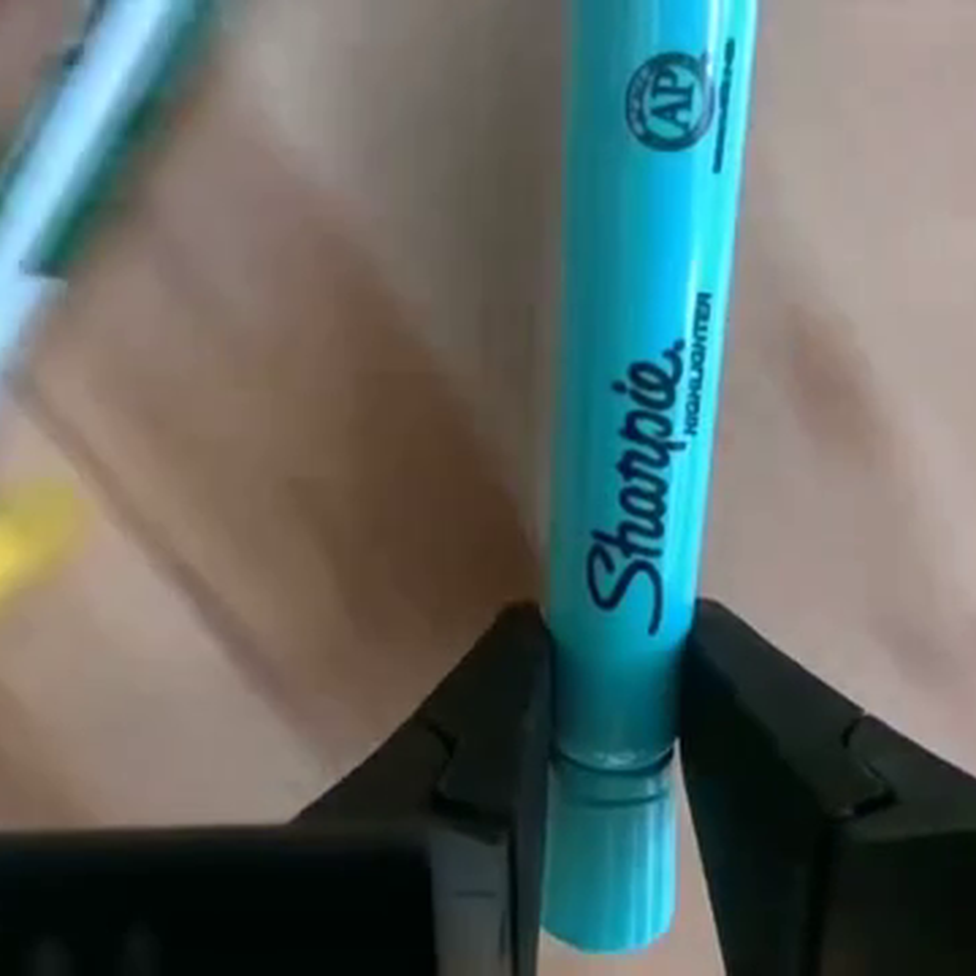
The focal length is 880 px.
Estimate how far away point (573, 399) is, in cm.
8.8
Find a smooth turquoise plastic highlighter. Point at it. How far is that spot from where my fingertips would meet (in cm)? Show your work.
Where the fingertips would meet: pixel (615, 640), depth ~ 10.9 cm
Smooth turquoise plastic highlighter: pixel (641, 408), depth ~ 8.5 cm
Ahead = object depth - fingertip depth = 8.5 - 10.9 = -2.4 cm
Right of the fingertips ~ 0.0 cm
Down from the fingertips ~ -2.7 cm
Total distance = sqrt(ahead**2 + right**2 + down**2) = sqrt((-2.4)**2 + 0.0**2 + (-2.7)**2) = 3.6 cm
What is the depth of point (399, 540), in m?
0.114
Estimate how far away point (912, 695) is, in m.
0.123
